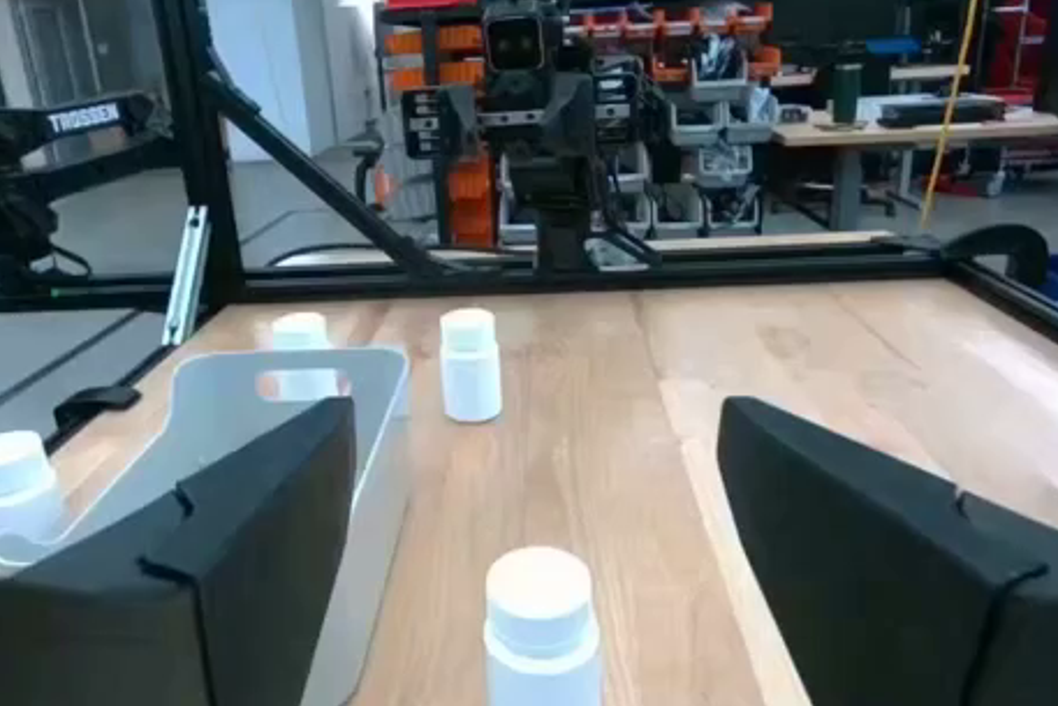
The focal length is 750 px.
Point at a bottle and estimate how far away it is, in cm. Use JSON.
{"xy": [542, 640], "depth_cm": 23.9}
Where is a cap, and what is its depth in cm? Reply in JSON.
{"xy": [538, 584], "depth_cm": 24.9}
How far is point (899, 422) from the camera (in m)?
0.465
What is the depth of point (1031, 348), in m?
0.549
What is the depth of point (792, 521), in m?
0.085
